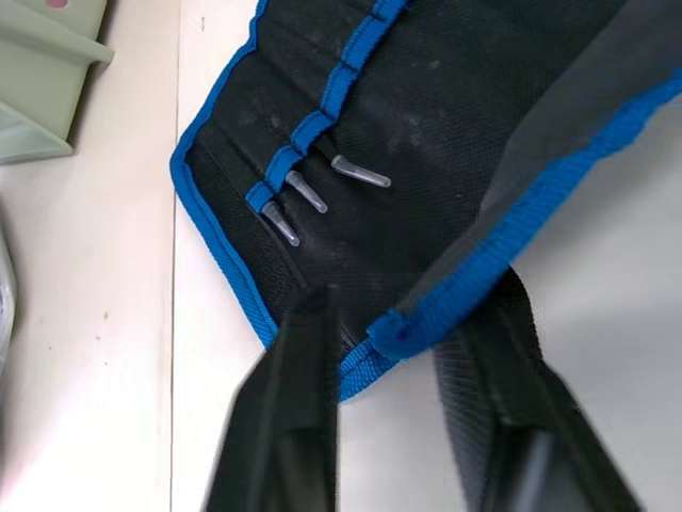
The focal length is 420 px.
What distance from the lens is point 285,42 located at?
184 mm

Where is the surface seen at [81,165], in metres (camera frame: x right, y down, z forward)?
(-0.186, -0.065, 0.298)

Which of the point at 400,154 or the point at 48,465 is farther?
the point at 48,465

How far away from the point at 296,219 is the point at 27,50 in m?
0.236

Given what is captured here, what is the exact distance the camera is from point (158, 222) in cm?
22.7

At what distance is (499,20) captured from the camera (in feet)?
0.437

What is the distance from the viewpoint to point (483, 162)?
12.7 cm

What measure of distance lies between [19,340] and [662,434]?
34.1cm

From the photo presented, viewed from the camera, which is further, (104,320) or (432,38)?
(104,320)

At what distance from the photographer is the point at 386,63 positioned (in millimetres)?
154

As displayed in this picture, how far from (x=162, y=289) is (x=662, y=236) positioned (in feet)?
0.655

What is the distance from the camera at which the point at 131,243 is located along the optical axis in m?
0.238

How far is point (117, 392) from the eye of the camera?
20.9cm

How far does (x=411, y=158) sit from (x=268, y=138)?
0.213 feet

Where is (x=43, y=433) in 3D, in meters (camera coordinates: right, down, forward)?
(-0.172, 0.103, 0.240)

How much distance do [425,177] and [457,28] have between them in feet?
0.176

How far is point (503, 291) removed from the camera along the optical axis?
0.073 meters

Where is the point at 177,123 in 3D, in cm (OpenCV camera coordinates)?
(-9.5, -7.7, 24.3)

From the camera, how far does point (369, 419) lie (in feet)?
0.371

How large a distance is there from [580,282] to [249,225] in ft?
0.392

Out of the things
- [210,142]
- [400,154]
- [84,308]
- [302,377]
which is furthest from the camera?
[84,308]

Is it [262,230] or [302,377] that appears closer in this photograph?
[302,377]

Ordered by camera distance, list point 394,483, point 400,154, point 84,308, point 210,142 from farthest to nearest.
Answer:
point 84,308, point 210,142, point 400,154, point 394,483
